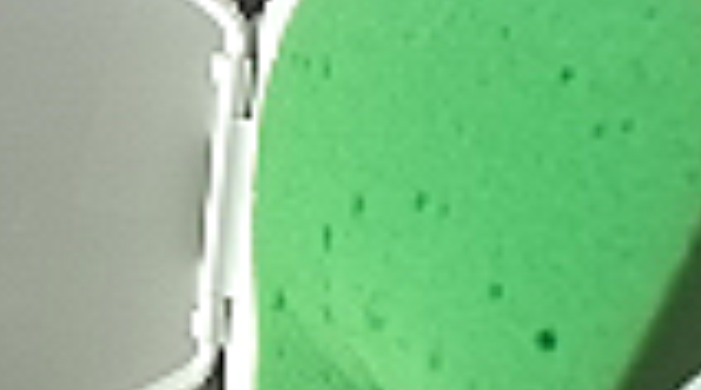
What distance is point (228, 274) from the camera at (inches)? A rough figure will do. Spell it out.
sixteen inches

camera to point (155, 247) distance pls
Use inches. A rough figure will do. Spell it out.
sixteen inches

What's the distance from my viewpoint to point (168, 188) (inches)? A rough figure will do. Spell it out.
sixteen inches

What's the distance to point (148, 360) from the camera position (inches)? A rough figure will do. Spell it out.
seventeen inches

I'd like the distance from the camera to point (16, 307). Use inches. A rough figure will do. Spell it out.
fifteen inches

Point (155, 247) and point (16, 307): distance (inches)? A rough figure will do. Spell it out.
four inches

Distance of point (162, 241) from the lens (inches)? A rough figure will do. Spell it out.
sixteen inches

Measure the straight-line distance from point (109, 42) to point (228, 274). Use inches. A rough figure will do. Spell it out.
seven inches

